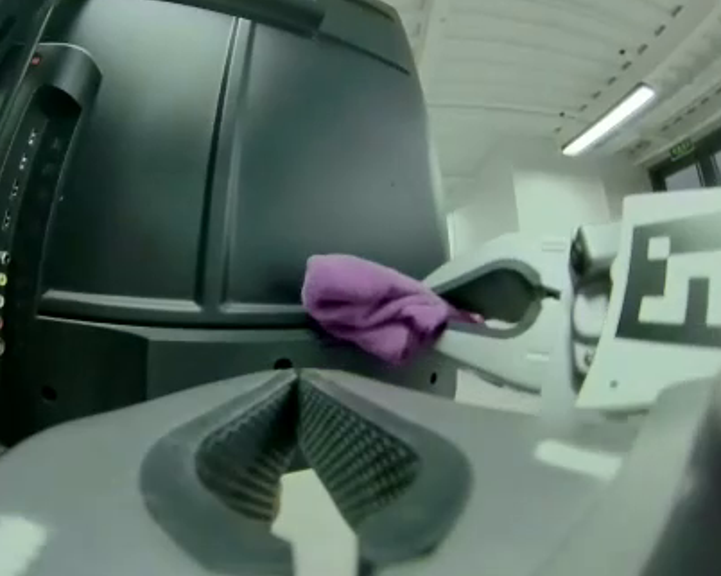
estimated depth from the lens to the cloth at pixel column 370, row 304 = 17.7 centimeters
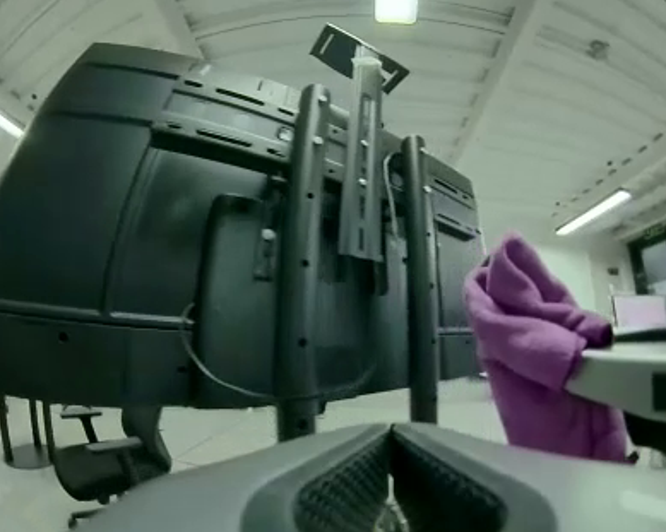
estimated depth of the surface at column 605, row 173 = 192.0 centimeters
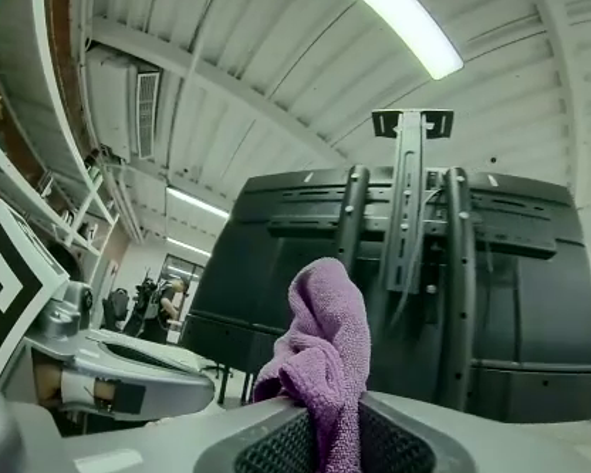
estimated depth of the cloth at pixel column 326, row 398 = 7.1 centimeters
